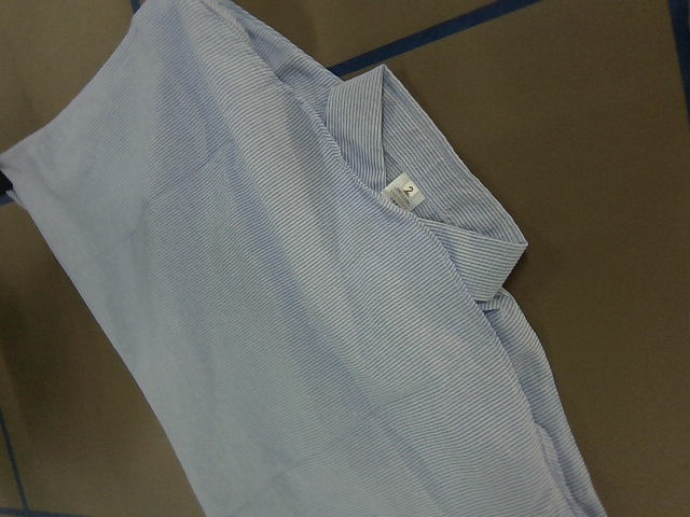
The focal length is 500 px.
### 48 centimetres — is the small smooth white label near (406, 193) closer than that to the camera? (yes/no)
yes

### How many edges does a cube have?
Twelve edges

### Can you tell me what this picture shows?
A light blue and white striped collared shirt lies on a brown surface marked with dark blue lines.

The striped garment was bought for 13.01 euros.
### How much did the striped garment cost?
It cost 13.01 euros.

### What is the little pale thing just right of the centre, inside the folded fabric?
It is a white tag with the number 2 on it.

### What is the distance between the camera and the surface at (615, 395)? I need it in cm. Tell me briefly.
The distance between the lens and the surface at (615, 395) is 33.1 centimetres.

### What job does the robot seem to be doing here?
It seems to be handling or spreading out a piece of clothing, perhaps to fold it.

